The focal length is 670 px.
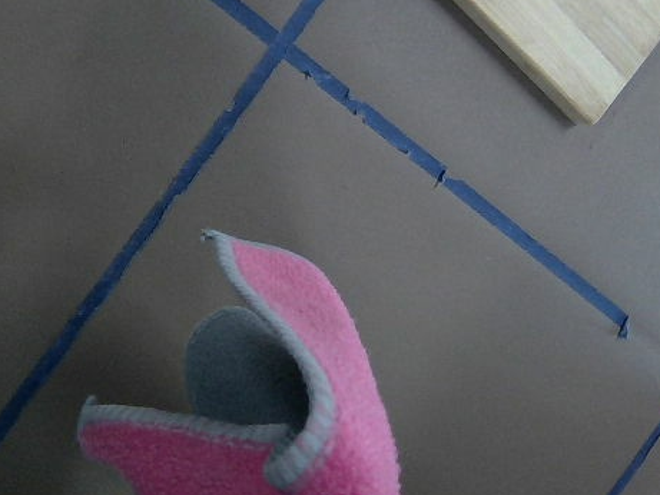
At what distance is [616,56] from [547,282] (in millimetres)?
149

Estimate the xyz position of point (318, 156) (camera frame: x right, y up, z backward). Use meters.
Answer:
(-0.007, 0.053, -0.384)

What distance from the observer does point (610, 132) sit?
435mm

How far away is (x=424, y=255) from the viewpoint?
0.417 meters

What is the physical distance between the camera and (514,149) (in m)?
0.418

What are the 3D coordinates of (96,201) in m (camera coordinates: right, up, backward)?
(-0.125, 0.025, -0.355)

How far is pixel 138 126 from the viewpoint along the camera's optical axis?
0.352m

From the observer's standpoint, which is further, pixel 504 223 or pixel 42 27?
pixel 504 223

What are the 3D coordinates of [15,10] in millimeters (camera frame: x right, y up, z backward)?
(-157, 118, -323)

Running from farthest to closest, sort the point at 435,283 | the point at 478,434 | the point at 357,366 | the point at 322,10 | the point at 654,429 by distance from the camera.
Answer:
the point at 654,429
the point at 478,434
the point at 435,283
the point at 322,10
the point at 357,366

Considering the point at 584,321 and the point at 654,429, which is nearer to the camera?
the point at 584,321

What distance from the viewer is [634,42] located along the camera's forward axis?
0.410 meters

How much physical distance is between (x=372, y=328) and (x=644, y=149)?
0.715ft

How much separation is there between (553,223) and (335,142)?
0.521ft

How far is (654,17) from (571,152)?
0.095 m

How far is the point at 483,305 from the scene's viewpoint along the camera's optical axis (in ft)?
1.434

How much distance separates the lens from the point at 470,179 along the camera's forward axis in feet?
1.360

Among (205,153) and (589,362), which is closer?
(205,153)

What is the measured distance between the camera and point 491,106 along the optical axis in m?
0.407

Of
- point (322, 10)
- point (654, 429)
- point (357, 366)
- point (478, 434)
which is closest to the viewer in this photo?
point (357, 366)

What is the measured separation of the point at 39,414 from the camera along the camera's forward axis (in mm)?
372

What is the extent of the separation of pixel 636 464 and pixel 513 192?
0.785 ft

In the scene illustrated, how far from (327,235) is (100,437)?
22.2 cm
